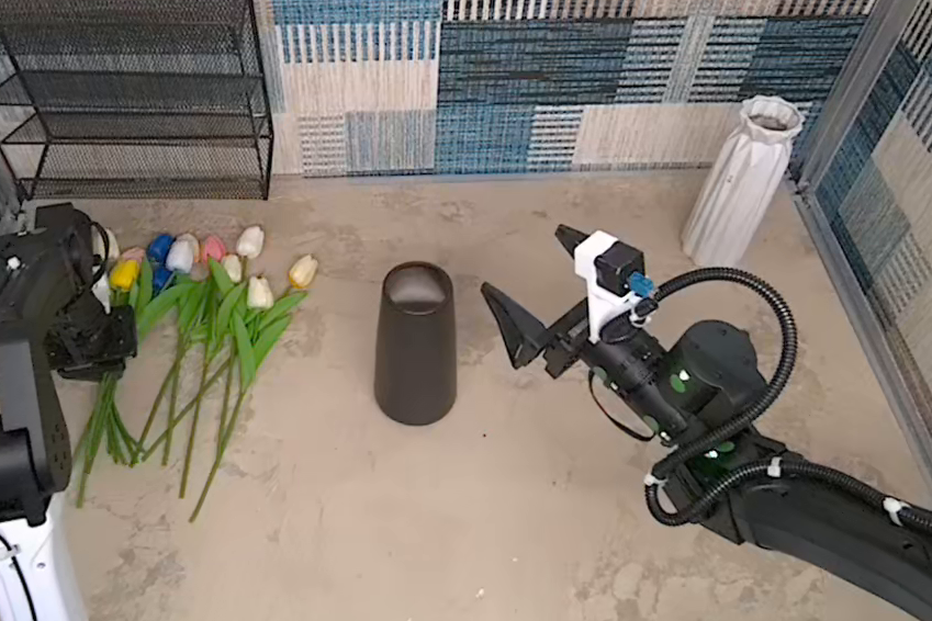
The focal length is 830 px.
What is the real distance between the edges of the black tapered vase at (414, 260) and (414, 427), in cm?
22.3
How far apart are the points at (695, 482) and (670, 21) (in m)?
0.68
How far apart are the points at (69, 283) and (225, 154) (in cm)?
51.3
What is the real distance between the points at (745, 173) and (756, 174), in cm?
1.3
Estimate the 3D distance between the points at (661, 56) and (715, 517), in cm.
70.1
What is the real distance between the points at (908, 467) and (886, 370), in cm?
17.7
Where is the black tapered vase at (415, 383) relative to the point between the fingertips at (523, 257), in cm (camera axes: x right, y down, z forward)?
-9.1, 14.7, 20.1
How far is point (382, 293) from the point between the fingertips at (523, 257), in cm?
15.6
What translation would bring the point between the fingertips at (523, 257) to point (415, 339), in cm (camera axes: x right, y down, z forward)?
-9.4, 8.8, 12.8
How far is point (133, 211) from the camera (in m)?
1.21
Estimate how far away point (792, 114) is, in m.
0.99
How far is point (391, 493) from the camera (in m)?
0.94
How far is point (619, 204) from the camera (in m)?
1.22
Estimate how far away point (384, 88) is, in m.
1.17
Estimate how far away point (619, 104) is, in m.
1.20
